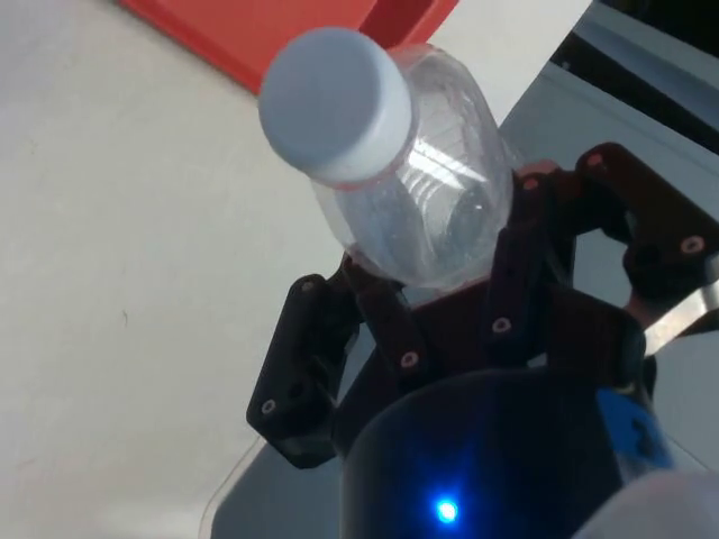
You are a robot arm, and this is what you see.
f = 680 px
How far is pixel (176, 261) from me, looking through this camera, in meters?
0.471
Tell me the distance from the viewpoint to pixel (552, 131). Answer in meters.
1.246
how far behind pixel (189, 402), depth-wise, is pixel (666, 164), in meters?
0.559
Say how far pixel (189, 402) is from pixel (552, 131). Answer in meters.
0.905
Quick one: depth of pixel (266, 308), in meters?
0.578
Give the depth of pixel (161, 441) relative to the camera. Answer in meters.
0.595
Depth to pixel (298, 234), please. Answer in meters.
0.544
